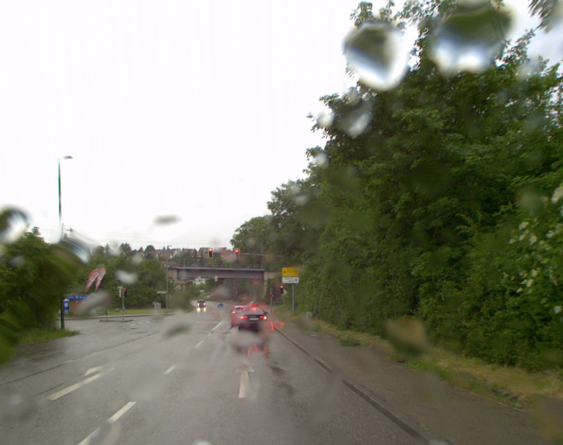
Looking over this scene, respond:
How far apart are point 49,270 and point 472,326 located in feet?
66.4

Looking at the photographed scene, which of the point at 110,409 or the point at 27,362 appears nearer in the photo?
the point at 110,409

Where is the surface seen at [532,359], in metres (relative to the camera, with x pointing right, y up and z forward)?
(4.58, -2.52, 8.00)

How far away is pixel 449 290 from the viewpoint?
1159 centimetres

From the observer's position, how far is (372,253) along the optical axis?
58.5 ft

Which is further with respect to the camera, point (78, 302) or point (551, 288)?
point (78, 302)

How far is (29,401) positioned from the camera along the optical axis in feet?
20.5

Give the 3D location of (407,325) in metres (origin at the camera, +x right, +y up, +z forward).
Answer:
(4.18, -3.45, 14.49)

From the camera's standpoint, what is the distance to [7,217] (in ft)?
67.9

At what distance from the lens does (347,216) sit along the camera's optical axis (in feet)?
88.3

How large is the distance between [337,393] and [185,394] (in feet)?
8.67

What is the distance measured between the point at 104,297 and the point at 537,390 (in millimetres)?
77408

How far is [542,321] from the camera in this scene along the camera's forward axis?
27.0ft

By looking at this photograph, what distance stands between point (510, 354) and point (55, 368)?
33.7 feet

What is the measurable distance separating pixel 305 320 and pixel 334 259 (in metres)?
7.93

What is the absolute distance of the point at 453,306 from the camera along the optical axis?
11.6 meters

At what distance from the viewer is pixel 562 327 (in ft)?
24.1

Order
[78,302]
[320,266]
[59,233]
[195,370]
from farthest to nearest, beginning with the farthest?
[78,302]
[320,266]
[59,233]
[195,370]

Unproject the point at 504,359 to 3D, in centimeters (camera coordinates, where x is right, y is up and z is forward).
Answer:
(447, -276, 874)

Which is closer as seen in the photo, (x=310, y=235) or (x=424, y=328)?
(x=424, y=328)

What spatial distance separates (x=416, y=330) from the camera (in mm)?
12965

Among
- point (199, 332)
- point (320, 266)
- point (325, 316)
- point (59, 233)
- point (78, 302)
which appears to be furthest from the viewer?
point (78, 302)

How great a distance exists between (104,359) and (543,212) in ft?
37.7
